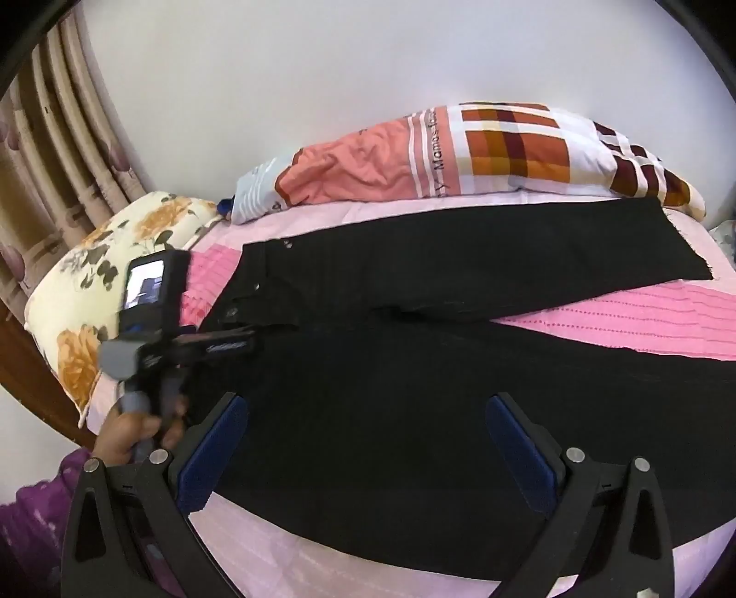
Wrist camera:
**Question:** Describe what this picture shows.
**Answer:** A pair of black pants is laid out on a bed with pink bedding, with a floral pillow and a rolled-up plaid and pink blanket nearby, while a hand at the left holds a gripper device with a small screen.

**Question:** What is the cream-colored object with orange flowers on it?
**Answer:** It is a pillow with a floral print.

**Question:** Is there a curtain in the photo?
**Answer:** Yes, a curtain hangs at the left side.

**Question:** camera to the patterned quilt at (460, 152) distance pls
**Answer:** 374 mm

